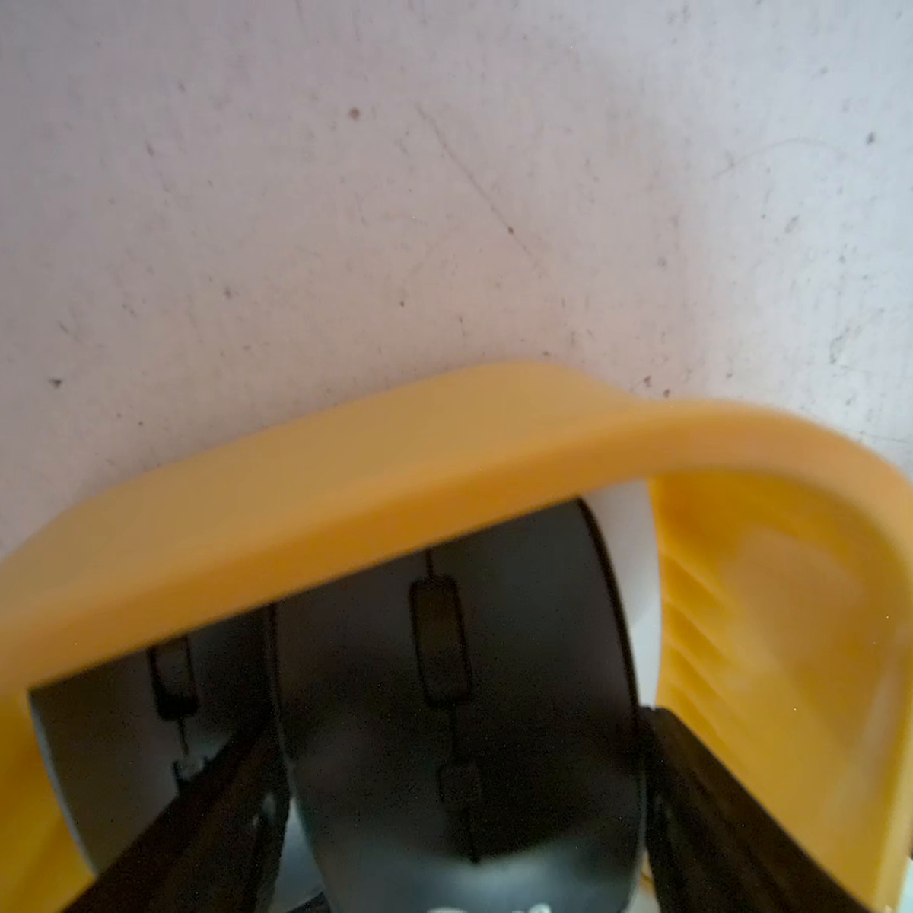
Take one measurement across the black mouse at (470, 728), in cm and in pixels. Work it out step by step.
Physical size ≈ 5.4 cm
Edge pixels: (286, 761), (637, 699)
Apparent size = sqrt((637 - 286)^2 + (761 - 699)^2) = 356 px
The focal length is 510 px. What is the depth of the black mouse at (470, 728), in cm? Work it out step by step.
Depth = focal length * physical size / apparent size = 510 * 5.4 / 356 = 7.7 cm
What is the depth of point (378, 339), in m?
0.101
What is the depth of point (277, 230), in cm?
9.1
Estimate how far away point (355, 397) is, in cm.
10.4
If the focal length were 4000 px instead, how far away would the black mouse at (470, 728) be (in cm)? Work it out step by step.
Depth = focal length * physical size / apparent size = 4000 * 5.4 / 356 = 60.7 cm
